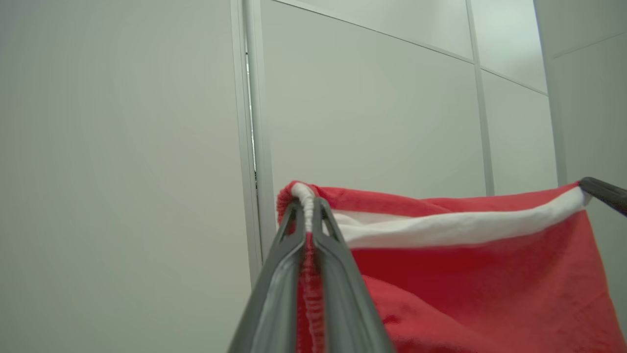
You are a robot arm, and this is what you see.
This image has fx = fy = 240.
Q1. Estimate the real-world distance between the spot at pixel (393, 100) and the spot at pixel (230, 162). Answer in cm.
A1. ~55.9 cm

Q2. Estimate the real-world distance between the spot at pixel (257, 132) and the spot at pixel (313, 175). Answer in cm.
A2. ~17.8 cm

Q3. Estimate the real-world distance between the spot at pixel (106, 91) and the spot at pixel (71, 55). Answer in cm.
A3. ~8.4 cm

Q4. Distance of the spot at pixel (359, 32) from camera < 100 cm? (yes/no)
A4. yes

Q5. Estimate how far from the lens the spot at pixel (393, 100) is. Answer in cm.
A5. ~78.7 cm

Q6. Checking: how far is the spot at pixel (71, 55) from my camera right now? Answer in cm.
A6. ~41.4 cm

